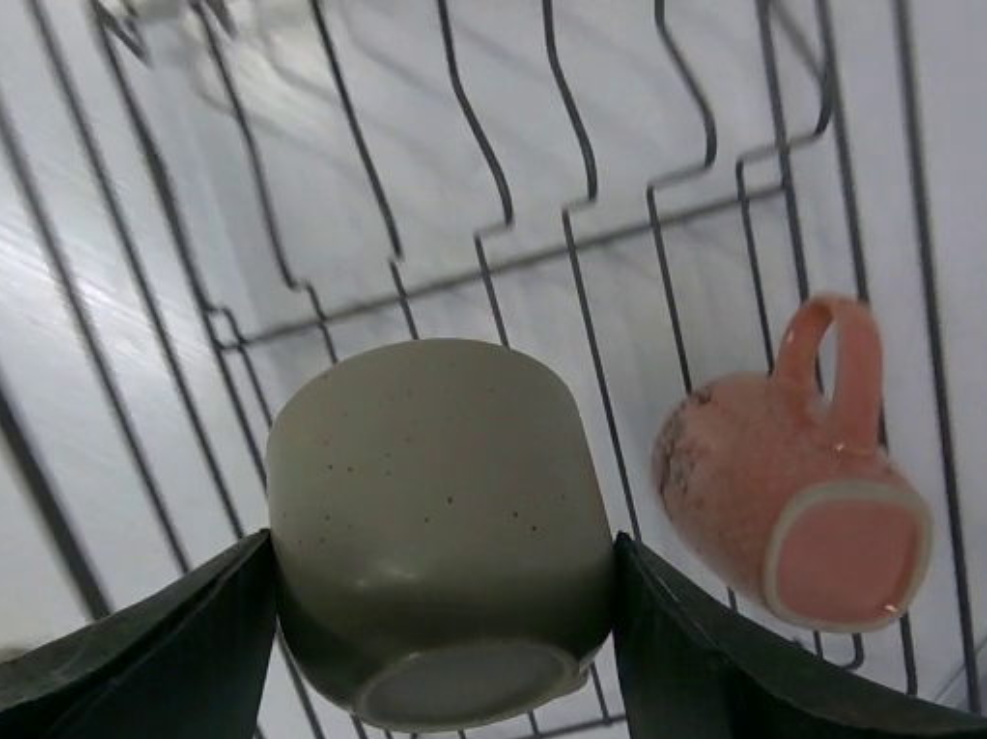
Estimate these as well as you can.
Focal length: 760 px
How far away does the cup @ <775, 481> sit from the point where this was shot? Approx. 0.201 m.
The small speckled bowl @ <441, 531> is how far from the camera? Approx. 0.115 m.
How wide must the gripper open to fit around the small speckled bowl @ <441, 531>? Approx. 0.057 m.
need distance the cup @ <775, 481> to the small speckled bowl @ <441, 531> Approx. 0.121 m.
